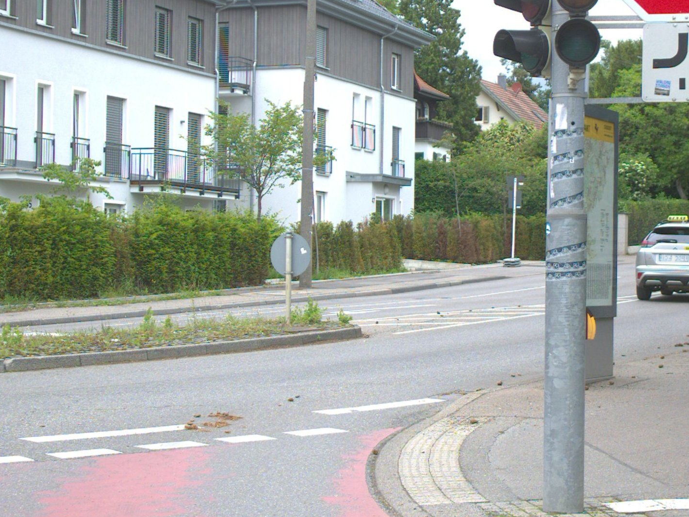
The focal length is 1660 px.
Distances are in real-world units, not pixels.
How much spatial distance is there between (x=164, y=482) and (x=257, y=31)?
50663mm

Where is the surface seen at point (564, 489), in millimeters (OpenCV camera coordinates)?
(1172, 1224, 8859)

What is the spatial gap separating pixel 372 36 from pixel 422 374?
47.6 meters

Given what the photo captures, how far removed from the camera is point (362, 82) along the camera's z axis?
6295 centimetres

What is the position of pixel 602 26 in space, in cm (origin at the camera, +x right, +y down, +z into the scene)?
(139, -123, 892)

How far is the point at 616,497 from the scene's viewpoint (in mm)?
9423

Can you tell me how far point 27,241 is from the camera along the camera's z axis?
32687 millimetres

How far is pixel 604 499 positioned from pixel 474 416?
4.08 meters

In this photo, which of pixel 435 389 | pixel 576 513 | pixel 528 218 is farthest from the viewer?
pixel 528 218

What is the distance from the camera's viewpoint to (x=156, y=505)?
30.9 ft

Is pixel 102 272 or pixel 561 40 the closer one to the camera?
pixel 561 40

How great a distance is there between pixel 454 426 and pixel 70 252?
849 inches

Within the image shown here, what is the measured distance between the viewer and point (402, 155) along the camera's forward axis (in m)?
67.1

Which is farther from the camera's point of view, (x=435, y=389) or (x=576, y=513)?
(x=435, y=389)

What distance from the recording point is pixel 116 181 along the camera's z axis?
46.0 m

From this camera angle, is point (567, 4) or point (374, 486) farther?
point (374, 486)

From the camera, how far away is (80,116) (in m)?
45.5

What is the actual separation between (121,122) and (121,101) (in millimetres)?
584

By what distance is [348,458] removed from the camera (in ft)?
37.0

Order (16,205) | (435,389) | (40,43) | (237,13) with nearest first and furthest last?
(435,389)
(16,205)
(40,43)
(237,13)

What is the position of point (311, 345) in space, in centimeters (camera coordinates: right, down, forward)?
(-41, 109, 2080)

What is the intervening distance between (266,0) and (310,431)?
157 ft

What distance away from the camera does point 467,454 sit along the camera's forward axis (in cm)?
1160
